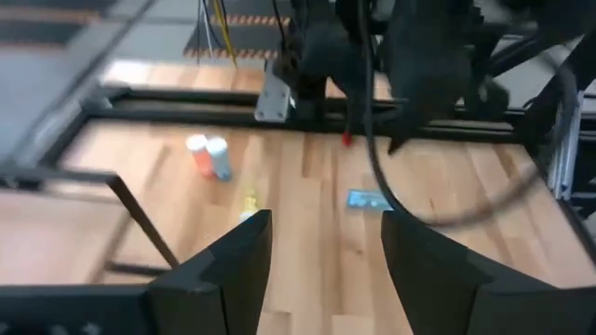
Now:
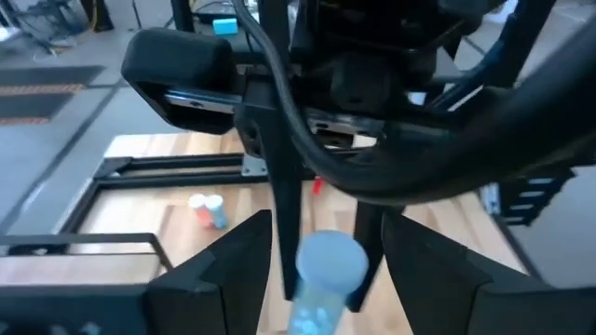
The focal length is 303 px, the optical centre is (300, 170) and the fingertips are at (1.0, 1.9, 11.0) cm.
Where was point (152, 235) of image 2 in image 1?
[118, 179]
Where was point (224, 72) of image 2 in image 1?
out of view
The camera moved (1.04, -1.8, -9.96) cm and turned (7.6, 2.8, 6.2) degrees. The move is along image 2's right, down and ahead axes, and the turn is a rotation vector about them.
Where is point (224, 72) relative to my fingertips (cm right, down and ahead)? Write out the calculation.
Same point in image 1: out of view, so can't triangulate
Estimated depth ≈ 12.4 cm
Right of the camera = (x - centre x) · depth / focal length = (224 - 300) · 12.4 / 303 = -3.1 cm
Down from the camera = (y - centre y) · depth / focal length = (72 - 170) · 12.4 / 303 = -4.0 cm
Offset = (right, down, depth) - fingertips = (-3.1, -4.0, 12.4) - (1.0, 1.9, 11.0) = (-4.1, -5.9, 1.4) cm
Would closing now pinch that exact spot? no
